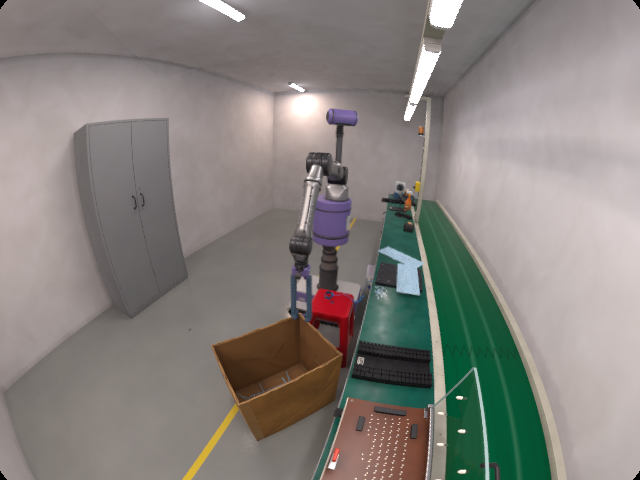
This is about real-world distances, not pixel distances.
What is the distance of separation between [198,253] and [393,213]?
2654mm

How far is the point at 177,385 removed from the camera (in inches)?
48.43

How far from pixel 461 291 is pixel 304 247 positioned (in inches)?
36.86

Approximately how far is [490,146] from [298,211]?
4.03 meters

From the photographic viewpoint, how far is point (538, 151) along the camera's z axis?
87.2 centimetres

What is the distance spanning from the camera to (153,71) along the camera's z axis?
5.675ft

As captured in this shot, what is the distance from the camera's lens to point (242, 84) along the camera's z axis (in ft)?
10.84

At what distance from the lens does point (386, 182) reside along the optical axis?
4.35m

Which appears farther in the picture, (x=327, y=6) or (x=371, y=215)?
(x=371, y=215)

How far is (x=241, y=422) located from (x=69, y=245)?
2119 millimetres

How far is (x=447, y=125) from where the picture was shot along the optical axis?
323.2 cm

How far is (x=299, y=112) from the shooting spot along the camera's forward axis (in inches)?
170.32

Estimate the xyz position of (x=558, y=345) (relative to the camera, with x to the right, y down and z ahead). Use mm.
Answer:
(1000, 442, 561)

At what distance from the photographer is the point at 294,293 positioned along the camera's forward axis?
3.757ft

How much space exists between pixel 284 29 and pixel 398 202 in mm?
2429

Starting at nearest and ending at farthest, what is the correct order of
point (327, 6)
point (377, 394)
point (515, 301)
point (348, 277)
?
1. point (377, 394)
2. point (515, 301)
3. point (327, 6)
4. point (348, 277)

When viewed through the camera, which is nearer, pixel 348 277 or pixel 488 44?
pixel 488 44

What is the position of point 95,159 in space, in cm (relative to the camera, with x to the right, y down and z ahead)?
(-175.3, -62.8, 118.8)

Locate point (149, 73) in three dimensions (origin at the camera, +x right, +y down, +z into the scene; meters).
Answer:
(-1.895, -1.850, 1.693)

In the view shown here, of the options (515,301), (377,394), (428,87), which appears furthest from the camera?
(428,87)

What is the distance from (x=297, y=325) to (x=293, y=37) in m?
2.56

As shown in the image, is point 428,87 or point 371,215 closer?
point 428,87

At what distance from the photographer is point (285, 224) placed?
14.138ft
